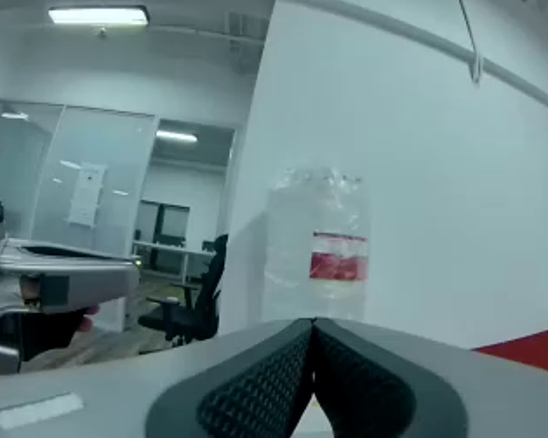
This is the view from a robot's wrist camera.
Is the spot at pixel <397, 103> less than 30 centimetres from the camera?
No.
camera to the bottle @ <317, 238> distance pls
A rough figure will do.
The bottle @ <317, 238> is at a depth of 52 centimetres.
If I'm looking through this camera, how far away is the spot at pixel <108, 160>? A rough figure will do.
The camera is separated from the spot at pixel <108, 160> by 259 centimetres.
